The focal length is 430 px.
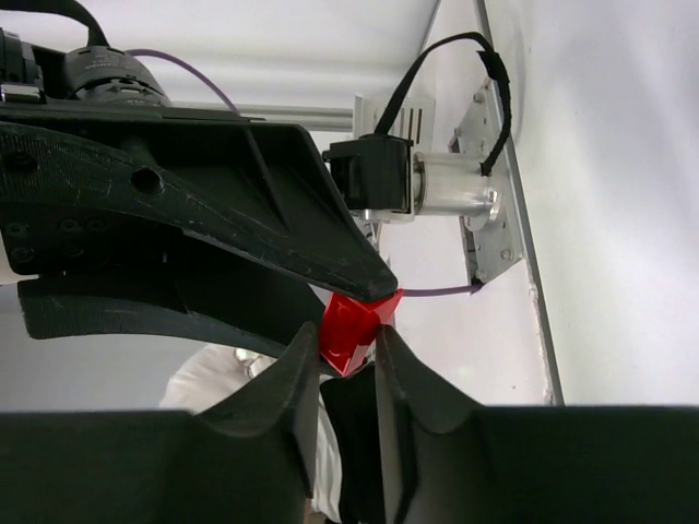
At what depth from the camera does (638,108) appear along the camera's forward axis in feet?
0.86

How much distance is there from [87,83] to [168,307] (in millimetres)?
116

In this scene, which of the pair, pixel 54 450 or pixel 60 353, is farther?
pixel 60 353

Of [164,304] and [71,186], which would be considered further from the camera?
[164,304]

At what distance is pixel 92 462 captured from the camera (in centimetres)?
3.1

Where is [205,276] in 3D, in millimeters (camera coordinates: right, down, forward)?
(-60, 4, 170)

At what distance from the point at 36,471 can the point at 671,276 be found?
290 millimetres

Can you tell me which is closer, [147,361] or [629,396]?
[629,396]

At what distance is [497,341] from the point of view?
44.1cm

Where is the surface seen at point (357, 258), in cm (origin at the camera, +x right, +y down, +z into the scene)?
(0.0, -0.3, 13.5)

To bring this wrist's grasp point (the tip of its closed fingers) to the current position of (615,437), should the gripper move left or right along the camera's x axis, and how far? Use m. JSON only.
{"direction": "right", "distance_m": 0.023}

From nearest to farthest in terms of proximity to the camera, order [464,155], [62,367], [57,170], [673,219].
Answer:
[57,170], [673,219], [464,155], [62,367]

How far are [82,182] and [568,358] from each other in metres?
0.34

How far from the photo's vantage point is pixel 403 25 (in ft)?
2.22

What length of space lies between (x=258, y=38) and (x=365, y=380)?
2.603 ft

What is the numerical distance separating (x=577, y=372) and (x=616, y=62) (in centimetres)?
21.9

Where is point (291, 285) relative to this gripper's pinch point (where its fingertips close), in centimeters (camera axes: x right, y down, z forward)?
(-2.5, -1.4, 3.0)

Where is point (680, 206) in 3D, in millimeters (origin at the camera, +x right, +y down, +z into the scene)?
(178, -33, 234)

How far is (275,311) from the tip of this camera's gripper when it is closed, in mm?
33

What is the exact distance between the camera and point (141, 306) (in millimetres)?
156

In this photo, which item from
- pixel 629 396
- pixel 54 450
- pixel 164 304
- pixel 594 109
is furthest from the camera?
pixel 594 109

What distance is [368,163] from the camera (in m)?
0.40

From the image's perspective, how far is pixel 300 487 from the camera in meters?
0.08

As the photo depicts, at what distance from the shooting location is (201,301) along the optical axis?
0.524 ft

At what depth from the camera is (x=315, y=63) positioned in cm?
74.9

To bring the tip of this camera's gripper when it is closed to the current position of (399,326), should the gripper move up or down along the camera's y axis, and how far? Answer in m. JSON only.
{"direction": "down", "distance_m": 0.096}
